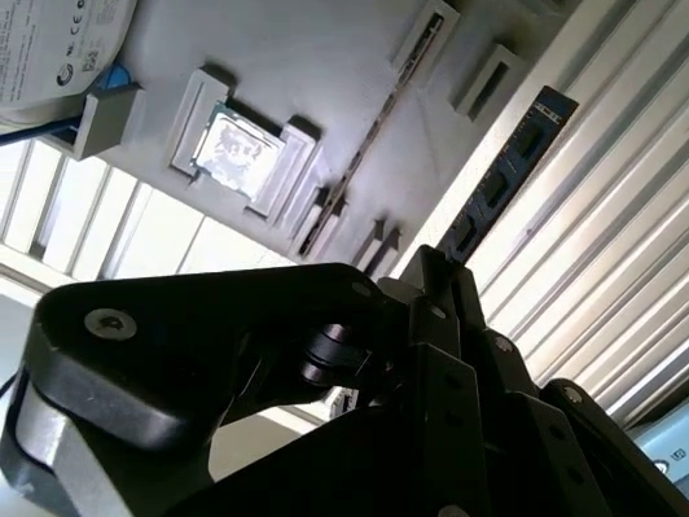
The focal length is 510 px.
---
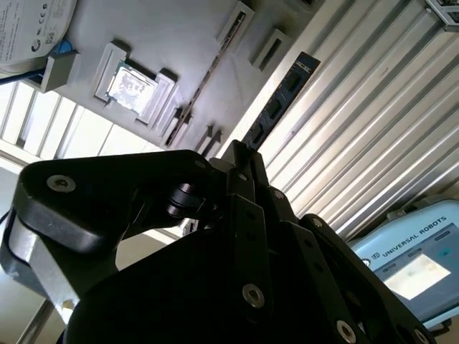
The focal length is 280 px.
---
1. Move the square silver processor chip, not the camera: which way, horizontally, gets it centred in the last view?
Right.
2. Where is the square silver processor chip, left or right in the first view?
Left.
